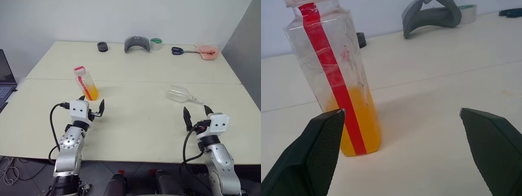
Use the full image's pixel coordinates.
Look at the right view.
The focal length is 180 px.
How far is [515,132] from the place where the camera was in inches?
2.66

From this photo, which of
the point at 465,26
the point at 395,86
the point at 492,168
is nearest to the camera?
the point at 492,168

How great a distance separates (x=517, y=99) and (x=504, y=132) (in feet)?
0.631

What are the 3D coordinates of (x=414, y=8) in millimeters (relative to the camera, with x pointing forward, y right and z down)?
(492, 67, -256)

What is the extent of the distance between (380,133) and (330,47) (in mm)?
111

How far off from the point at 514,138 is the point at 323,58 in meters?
0.126

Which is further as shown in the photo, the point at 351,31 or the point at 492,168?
the point at 351,31

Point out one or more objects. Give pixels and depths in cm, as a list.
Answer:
- orange drink [354,127]: 16.6 cm

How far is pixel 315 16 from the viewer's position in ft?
0.392

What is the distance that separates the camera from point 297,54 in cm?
12.6

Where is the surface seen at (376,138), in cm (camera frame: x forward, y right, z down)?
(18.3, -1.5, 4.3)

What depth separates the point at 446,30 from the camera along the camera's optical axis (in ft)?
1.783

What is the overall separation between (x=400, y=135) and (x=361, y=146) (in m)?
0.048

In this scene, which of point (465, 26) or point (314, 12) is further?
point (465, 26)

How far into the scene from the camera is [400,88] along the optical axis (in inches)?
11.42

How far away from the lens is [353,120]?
16.2 centimetres

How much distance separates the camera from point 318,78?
0.449 ft

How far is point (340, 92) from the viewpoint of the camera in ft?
0.479
